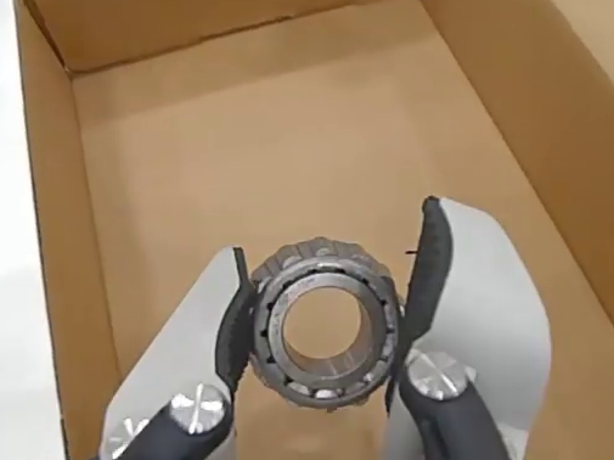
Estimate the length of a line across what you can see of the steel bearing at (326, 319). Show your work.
Physical span ≈ 3.5 cm
Edges: (324, 409), (329, 238)
Span in the image = √((329 − 324)² + (409 − 238)²) = 171 px
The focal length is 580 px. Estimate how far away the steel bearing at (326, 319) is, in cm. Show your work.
Distance = focal length × physical span / span in the image = 580 × 3.5 / 171 = 11.9 cm
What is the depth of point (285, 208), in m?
0.27
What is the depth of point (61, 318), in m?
0.19
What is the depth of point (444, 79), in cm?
29.1
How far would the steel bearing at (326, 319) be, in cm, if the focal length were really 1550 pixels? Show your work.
Distance = focal length × physical span / span in the image = 1550 × 3.5 / 171 = 31.7 cm
